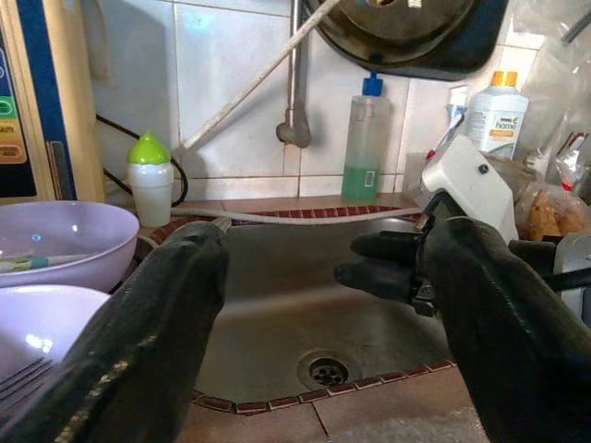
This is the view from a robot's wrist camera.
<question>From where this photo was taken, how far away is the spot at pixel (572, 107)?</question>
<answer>64.7 cm</answer>
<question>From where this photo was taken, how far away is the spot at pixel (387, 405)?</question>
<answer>22.6 cm</answer>
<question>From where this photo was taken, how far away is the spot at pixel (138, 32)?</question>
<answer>47.1 cm</answer>
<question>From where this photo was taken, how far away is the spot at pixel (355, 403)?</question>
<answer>22.7 cm</answer>
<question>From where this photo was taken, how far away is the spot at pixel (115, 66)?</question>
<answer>47.4 cm</answer>
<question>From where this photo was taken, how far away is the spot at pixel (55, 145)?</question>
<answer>34.1 cm</answer>
